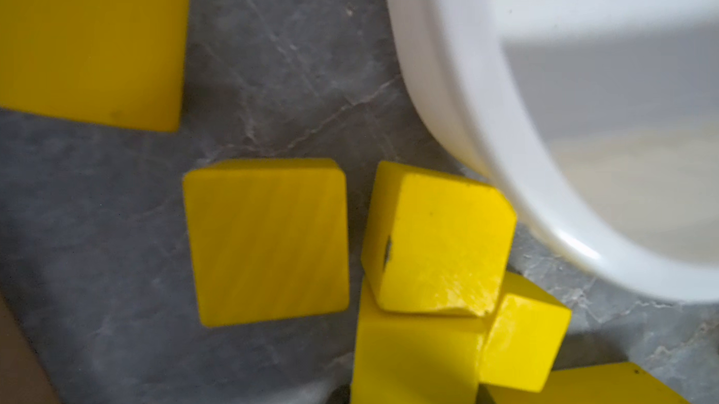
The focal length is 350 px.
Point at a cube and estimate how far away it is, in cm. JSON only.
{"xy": [438, 240], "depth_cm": 7.9}
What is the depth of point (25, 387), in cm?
8.4
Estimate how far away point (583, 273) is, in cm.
13.0
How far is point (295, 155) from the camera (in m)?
0.10
